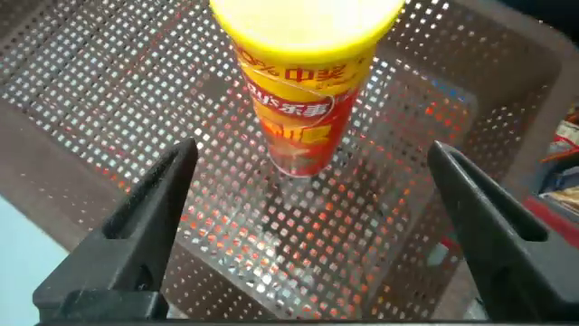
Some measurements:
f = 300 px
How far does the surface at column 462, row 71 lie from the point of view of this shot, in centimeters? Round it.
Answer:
28
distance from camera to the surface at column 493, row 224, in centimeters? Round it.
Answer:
8
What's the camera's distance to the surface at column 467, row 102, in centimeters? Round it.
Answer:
29
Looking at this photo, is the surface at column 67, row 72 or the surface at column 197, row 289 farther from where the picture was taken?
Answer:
surface at column 67, row 72
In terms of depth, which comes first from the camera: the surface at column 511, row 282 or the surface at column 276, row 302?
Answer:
surface at column 511, row 282
